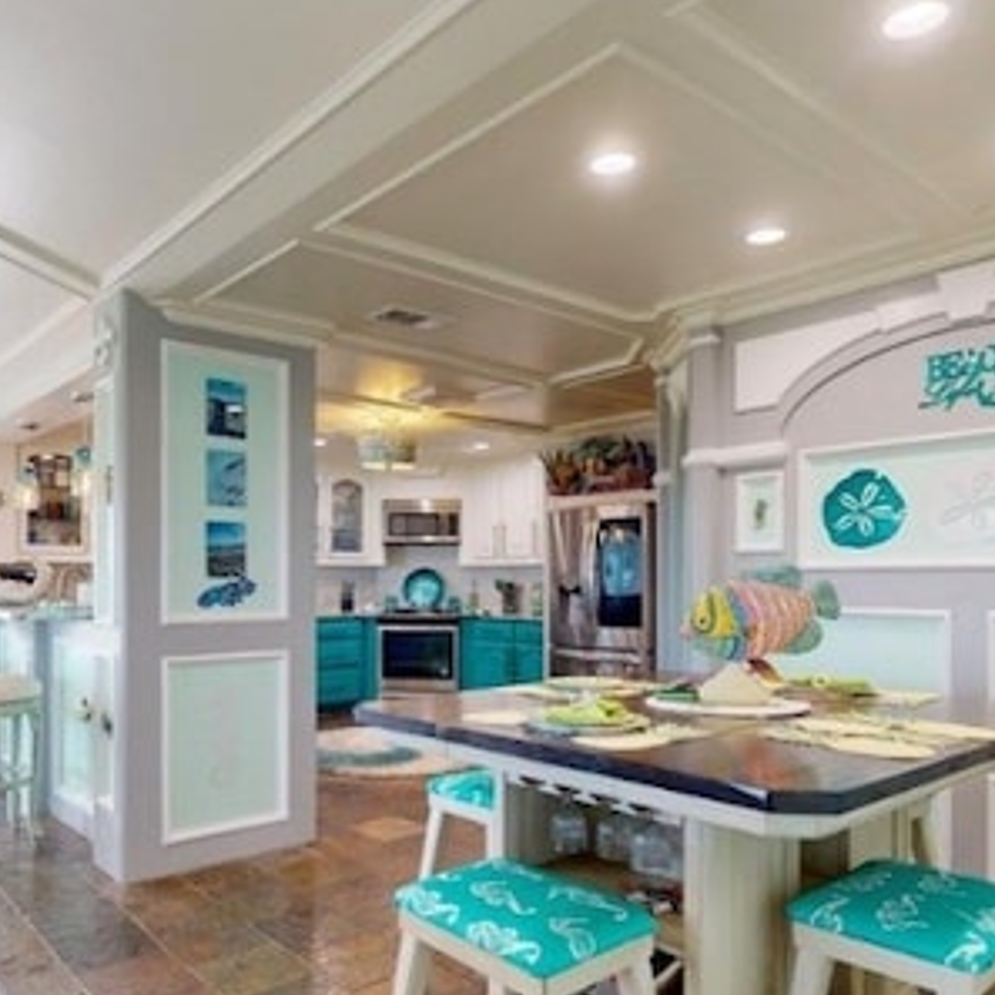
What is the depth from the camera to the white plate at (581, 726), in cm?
174.5
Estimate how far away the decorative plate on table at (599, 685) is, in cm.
239.8
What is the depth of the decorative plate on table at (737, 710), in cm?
199.0
